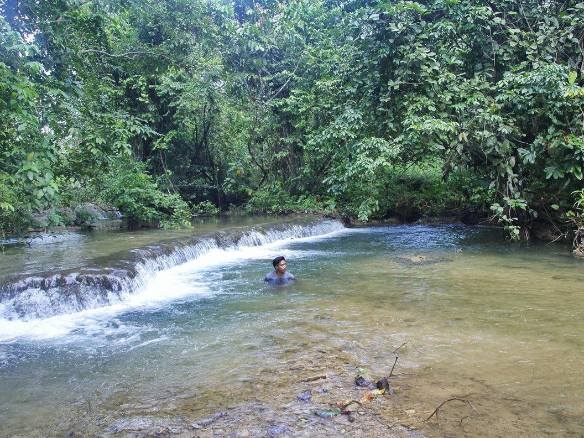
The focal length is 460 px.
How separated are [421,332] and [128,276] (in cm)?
498

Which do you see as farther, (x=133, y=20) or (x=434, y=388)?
(x=133, y=20)

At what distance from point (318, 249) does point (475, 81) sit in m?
5.48

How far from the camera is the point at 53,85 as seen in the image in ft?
28.0

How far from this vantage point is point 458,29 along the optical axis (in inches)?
400

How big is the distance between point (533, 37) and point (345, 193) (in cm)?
893

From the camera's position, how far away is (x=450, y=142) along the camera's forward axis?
33.3ft

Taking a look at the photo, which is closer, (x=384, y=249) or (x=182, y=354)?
(x=182, y=354)

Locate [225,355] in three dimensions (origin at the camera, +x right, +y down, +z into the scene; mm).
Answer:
(-685, 1404, 4709)

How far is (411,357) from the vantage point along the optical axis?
4.36 meters

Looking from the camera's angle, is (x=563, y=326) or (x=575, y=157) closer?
(x=563, y=326)

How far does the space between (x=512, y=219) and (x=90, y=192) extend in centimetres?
1165

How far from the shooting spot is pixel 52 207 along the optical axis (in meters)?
7.41

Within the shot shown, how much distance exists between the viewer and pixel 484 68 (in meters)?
10.3

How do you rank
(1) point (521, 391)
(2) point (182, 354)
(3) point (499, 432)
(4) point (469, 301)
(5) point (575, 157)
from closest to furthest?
(3) point (499, 432), (1) point (521, 391), (2) point (182, 354), (4) point (469, 301), (5) point (575, 157)

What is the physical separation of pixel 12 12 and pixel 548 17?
1065cm

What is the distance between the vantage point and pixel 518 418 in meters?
3.17

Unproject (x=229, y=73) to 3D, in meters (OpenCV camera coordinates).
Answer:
(-2.26, -5.31, 16.65)

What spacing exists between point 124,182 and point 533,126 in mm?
11193

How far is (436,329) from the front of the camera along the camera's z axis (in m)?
5.19

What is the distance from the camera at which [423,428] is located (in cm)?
309

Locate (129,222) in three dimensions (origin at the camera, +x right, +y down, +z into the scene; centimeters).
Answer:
(-556, 10, 1578)

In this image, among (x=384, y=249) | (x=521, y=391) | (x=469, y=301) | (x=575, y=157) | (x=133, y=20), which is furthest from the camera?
(x=133, y=20)
